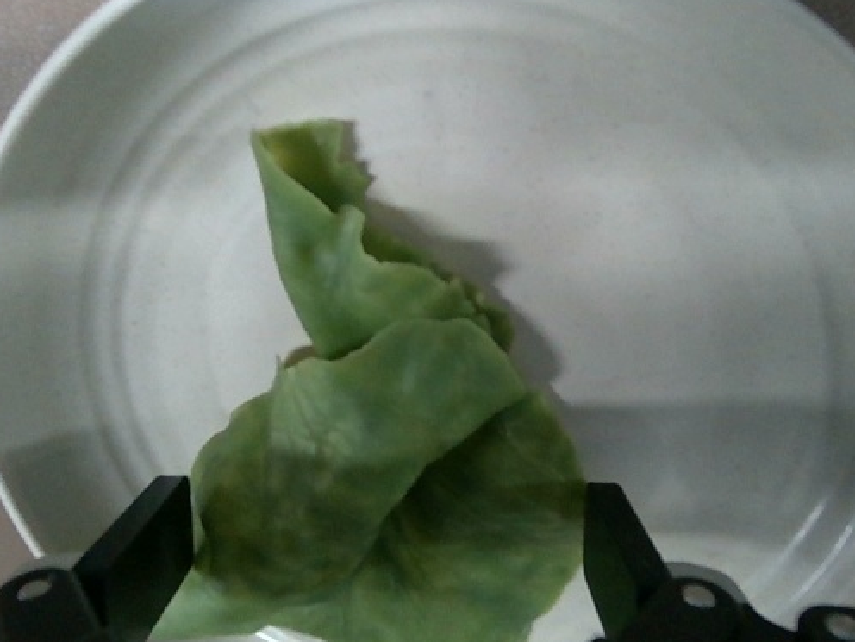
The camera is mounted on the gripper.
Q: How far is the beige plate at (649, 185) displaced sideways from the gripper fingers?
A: 5.1 centimetres right.
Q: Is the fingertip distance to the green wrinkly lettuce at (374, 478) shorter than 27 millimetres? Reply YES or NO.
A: NO.
